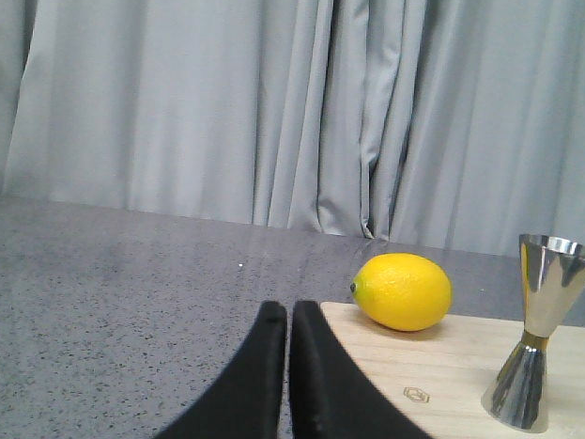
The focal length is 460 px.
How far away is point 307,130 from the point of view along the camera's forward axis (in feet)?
2.335

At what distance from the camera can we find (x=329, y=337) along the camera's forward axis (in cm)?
9.5

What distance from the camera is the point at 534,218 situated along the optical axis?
809 millimetres

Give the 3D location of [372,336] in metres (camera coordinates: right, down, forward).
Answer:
(0.066, 0.096, 0.388)

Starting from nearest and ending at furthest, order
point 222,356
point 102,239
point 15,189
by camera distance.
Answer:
point 222,356 < point 102,239 < point 15,189

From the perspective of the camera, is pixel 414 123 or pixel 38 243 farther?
pixel 414 123

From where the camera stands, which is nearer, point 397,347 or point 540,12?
point 397,347

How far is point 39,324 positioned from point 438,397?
0.975ft

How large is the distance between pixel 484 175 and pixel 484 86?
0.149m

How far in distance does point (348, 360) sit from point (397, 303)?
302 millimetres

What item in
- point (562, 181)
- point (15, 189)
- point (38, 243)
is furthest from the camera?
point (562, 181)

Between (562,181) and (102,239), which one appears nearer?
(102,239)

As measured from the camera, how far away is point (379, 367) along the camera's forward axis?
1.121 ft

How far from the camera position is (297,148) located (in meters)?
0.725

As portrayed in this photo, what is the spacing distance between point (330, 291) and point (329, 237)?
235mm

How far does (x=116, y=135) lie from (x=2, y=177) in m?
0.176

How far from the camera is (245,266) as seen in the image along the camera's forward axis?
559 mm

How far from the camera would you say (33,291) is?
0.414 metres

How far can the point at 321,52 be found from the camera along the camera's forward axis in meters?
0.684

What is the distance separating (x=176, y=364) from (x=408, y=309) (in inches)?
7.26

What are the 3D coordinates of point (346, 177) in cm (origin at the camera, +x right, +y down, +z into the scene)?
(8.8, -6.8, 74.3)

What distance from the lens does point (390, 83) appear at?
0.708 metres

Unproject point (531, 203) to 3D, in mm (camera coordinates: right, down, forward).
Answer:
(409, -28, 798)
